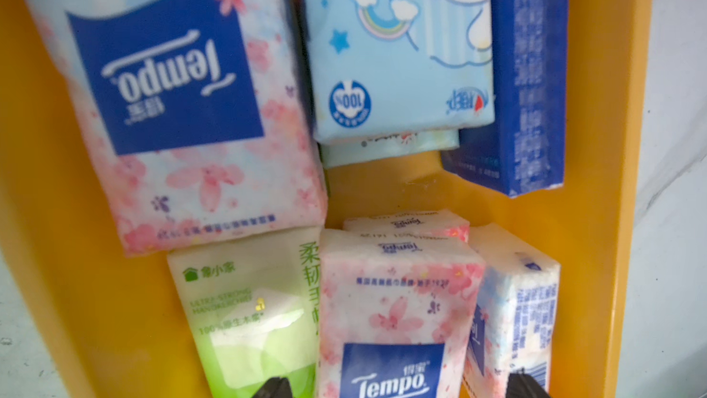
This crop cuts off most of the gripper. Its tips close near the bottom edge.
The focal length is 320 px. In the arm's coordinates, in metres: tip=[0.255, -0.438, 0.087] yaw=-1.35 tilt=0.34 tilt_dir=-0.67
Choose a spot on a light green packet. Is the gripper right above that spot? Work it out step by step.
Light green packet: at (248, 283)
Where the gripper would land: (380, 370)
Offset right in the image: about -0.040 m
Offset up in the image: about 0.020 m
Image right, in the arm's axes = (cos(yaw), sin(yaw)) = (cos(-1.35), sin(-1.35)) = (0.219, -0.976)
Image up, in the arm's axes = (-sin(yaw), cos(yaw)) = (0.976, 0.219)
Move = offset right * image right + offset up * image up = -0.040 * (0.219, -0.976) + 0.020 * (0.976, 0.219) = (0.011, 0.043) m
Target = tip + move = (0.255, -0.438) + (0.011, 0.043) = (0.266, -0.395) m
Distance to move = sqrt(0.011^2 + 0.043^2) = 0.044 m
Lined up (within 0.02 m)? 0.044 >= 0.02, so no
